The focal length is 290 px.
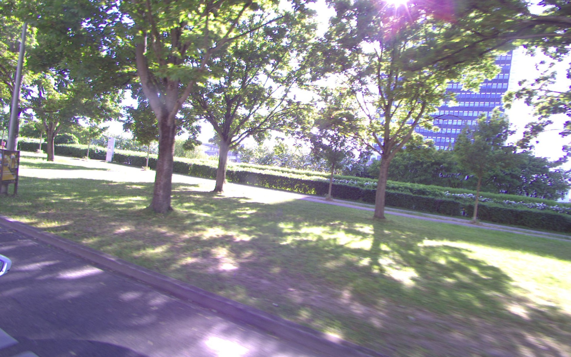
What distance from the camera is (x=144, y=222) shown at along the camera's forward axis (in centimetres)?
714

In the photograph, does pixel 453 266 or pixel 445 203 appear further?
pixel 445 203

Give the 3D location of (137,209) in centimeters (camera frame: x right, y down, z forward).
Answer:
(-429, 64, 843)

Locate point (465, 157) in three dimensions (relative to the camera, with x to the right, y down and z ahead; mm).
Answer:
(11372, -1787, 18637)

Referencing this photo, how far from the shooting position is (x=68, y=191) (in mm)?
10907

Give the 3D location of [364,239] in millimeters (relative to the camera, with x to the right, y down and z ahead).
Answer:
(2399, 1553, 9034)

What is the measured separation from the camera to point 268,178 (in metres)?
29.5

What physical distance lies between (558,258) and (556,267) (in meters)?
2.75

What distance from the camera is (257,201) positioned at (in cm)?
1726

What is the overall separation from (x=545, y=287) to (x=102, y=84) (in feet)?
41.6

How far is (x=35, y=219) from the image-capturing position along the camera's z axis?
6.29m

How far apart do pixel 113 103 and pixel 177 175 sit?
8596mm

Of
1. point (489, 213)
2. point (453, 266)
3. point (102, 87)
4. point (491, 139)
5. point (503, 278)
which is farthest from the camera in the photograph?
point (489, 213)

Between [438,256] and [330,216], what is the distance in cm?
672

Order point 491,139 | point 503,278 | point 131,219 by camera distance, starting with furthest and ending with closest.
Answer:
point 491,139 → point 131,219 → point 503,278

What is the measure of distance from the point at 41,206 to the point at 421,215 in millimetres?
20548

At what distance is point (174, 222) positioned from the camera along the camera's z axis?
7.61 metres

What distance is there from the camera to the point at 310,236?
820cm

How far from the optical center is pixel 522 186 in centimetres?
3608

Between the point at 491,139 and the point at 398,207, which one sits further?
the point at 398,207

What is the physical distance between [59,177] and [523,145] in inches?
963

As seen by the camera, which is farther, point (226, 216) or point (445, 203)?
point (445, 203)

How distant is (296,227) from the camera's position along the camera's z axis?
966 centimetres
